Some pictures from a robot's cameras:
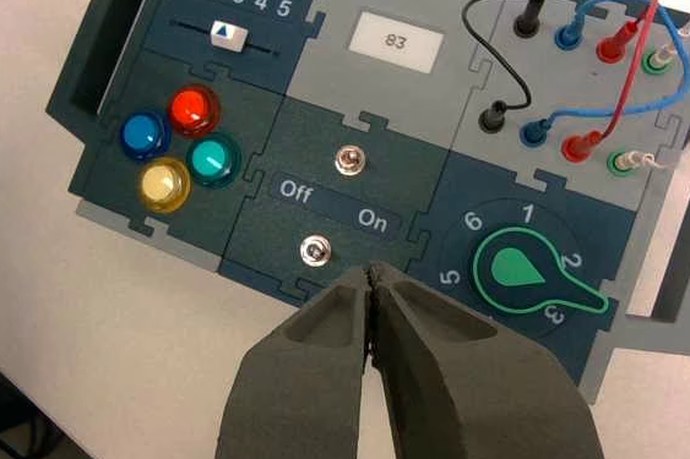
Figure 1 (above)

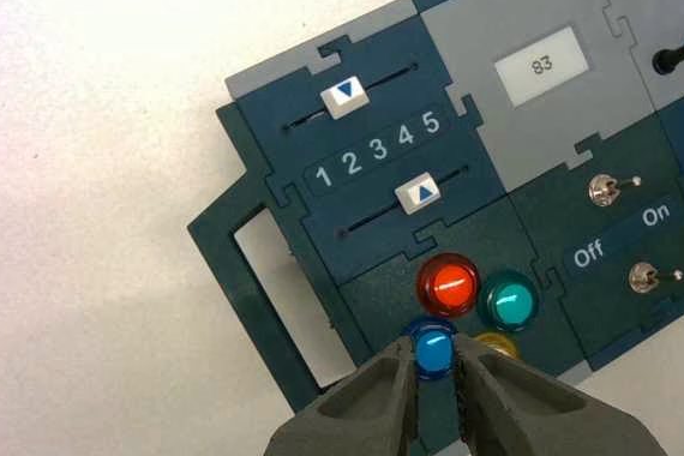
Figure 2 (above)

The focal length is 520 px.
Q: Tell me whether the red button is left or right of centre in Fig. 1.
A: left
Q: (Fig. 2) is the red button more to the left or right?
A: right
